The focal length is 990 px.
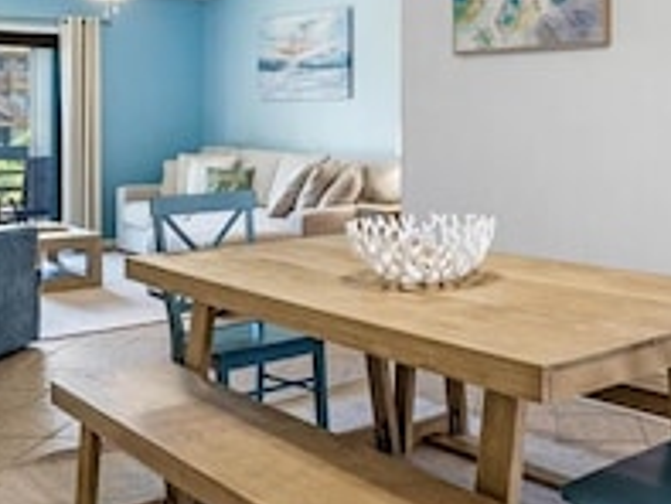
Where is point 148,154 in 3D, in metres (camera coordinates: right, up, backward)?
(-1.64, 0.91, -9.18)

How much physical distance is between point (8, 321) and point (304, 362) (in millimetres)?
1383

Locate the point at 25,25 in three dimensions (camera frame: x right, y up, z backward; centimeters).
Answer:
(-259, 196, -864)

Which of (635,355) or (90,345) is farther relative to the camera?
(90,345)

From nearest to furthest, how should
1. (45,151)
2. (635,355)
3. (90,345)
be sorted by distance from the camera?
(635,355), (90,345), (45,151)

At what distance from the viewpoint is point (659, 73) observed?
341cm

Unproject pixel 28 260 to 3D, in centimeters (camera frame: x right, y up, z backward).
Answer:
(-143, -1, -502)

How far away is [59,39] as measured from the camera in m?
8.77

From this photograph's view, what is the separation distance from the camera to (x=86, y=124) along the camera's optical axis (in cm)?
858

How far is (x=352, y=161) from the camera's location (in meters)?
7.19

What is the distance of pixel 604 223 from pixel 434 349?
6.93 ft

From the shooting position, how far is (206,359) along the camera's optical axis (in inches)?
115

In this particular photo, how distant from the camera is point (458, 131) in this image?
14.3 ft

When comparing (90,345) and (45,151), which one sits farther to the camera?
(45,151)

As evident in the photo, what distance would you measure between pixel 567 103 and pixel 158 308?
307 cm

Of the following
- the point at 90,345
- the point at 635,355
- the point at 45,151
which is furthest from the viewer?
the point at 45,151

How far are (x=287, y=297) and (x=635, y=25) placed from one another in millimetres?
1956

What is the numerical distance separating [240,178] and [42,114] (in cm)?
216

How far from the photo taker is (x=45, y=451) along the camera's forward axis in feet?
11.8

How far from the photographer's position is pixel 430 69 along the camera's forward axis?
446cm

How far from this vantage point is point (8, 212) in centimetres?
877

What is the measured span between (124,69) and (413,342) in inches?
299
